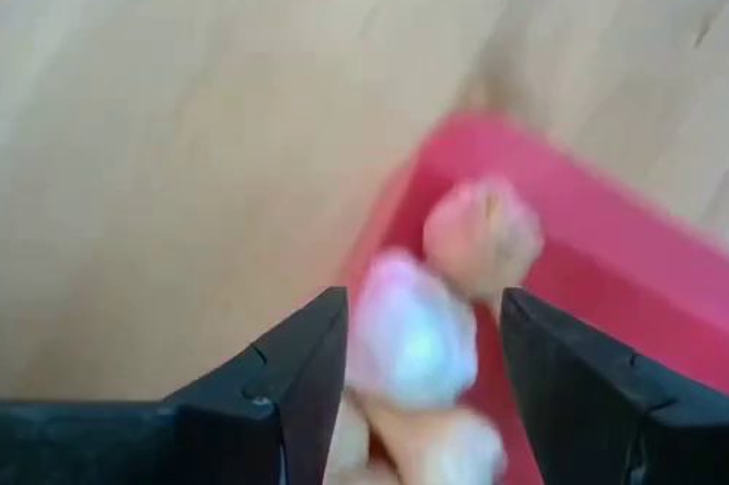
* **the papery garlic bulb @ (445,449) up/down offset (gripper frame):** 8 centimetres down
* **the papery garlic bulb @ (445,449) side-to-side offset relative to the gripper:** 2 centimetres right
* **TCP approach distance the papery garlic bulb @ (445,449):** 4 centimetres
